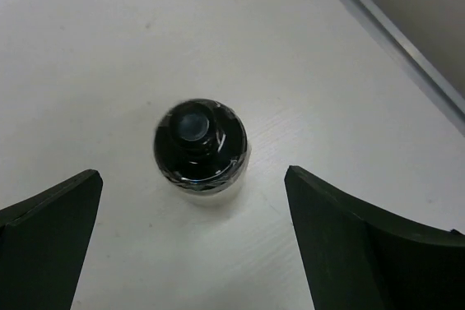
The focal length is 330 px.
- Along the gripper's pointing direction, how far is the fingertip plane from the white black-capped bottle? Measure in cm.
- About 2.3 centimetres
